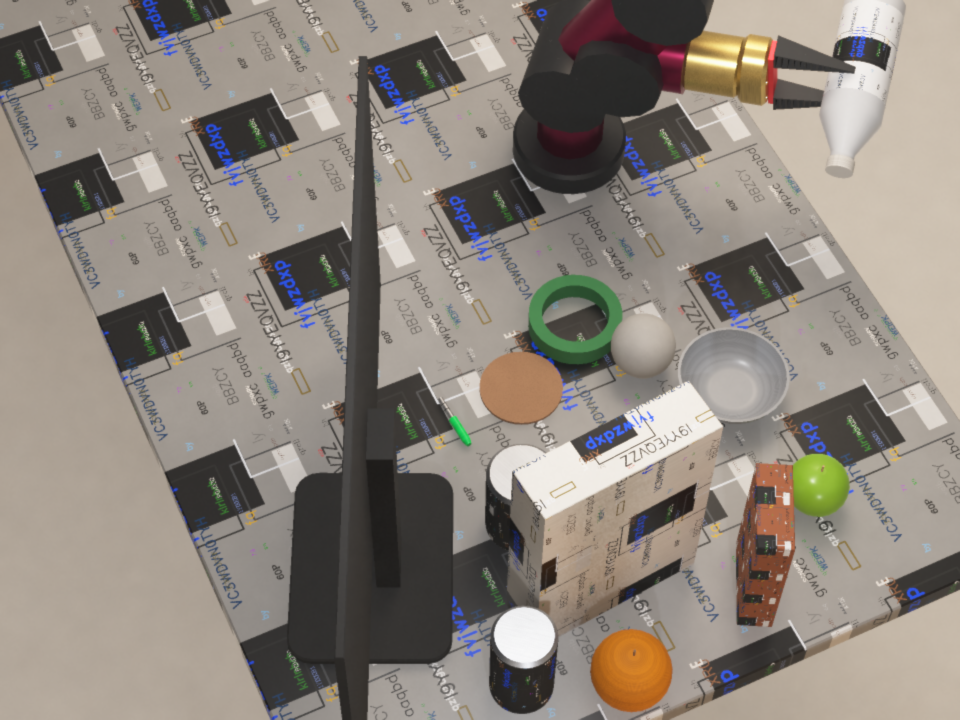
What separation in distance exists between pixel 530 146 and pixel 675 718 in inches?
32.68

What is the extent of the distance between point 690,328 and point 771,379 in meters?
0.114

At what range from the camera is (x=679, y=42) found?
214.4cm

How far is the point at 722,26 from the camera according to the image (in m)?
3.389

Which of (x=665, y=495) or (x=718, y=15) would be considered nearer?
(x=665, y=495)

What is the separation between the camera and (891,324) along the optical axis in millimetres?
2310

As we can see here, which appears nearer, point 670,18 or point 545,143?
point 670,18

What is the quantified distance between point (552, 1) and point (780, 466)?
81.6cm

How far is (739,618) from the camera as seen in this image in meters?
2.094

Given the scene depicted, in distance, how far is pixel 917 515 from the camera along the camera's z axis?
7.148 ft

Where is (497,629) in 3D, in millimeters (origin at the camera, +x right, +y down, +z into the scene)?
(17, 261, 1971)

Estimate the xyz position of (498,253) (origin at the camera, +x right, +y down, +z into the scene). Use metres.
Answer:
(0.021, -0.123, 2.359)

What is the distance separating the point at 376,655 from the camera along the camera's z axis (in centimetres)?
207.7

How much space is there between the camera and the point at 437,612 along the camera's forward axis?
2103 mm

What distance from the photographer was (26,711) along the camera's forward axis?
2.730m

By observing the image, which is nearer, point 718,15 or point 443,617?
point 443,617

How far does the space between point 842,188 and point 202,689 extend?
1.273 meters
